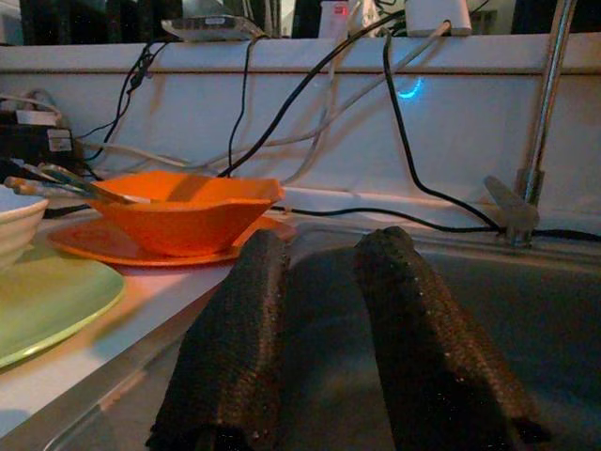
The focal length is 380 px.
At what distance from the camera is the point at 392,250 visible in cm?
8.5

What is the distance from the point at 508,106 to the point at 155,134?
493 millimetres

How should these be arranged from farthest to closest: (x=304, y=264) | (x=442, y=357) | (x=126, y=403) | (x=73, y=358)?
(x=304, y=264), (x=73, y=358), (x=126, y=403), (x=442, y=357)

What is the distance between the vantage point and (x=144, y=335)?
21.1 cm

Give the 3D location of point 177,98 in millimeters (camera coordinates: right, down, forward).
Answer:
(-185, -182, 560)

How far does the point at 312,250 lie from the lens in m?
0.396

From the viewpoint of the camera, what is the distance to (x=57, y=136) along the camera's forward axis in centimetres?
58.6

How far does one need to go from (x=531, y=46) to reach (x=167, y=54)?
460 mm

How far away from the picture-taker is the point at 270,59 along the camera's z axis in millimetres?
495

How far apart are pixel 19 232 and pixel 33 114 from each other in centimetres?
47.3

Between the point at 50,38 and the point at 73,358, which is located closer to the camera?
the point at 73,358

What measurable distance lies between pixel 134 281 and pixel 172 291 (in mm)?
35

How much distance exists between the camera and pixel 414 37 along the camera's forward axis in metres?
0.429

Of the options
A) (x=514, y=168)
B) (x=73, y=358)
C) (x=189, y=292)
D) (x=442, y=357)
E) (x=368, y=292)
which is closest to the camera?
(x=442, y=357)

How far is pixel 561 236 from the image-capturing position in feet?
1.489

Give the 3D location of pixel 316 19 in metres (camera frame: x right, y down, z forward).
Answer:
(0.022, -0.284, 0.532)

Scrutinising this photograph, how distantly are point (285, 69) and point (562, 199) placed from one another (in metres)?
0.384

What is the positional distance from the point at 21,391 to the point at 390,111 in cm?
45.3

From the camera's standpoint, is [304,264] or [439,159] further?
[439,159]

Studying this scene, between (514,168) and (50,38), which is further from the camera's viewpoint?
(50,38)

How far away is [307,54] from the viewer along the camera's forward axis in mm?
478

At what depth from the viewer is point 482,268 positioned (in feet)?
1.323

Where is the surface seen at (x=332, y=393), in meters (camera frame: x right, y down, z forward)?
(0.034, 0.185, 0.405)
